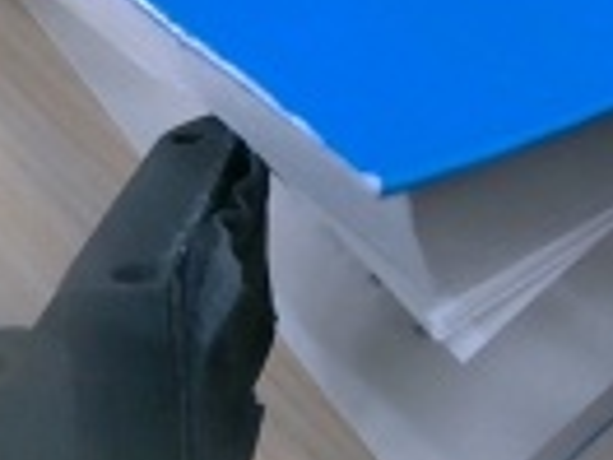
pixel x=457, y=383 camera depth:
5.3 inches.
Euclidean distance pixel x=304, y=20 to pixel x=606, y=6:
1.0 inches.
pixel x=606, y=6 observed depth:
3.1 inches.
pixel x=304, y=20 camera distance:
3.2 inches.
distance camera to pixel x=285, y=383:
5.5 inches.
